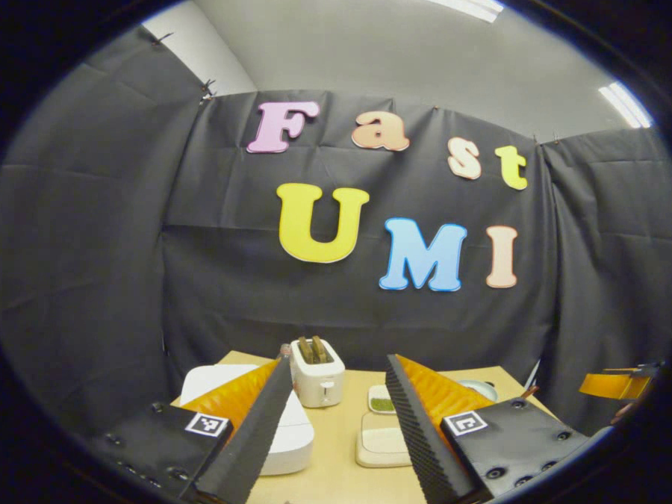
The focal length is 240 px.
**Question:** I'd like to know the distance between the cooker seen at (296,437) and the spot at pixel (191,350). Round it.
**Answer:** 86 cm

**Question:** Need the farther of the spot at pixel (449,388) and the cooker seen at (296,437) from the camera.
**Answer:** the cooker seen at (296,437)

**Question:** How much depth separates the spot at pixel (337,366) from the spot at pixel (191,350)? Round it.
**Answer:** 24 cm

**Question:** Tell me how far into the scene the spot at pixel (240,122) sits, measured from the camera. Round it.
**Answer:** 97 cm

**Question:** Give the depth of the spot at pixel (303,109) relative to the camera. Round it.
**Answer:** 98 cm

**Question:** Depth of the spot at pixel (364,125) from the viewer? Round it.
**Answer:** 97 cm

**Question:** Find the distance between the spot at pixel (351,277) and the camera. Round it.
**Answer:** 94 cm

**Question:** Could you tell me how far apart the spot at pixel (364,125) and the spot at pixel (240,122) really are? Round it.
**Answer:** 62 cm

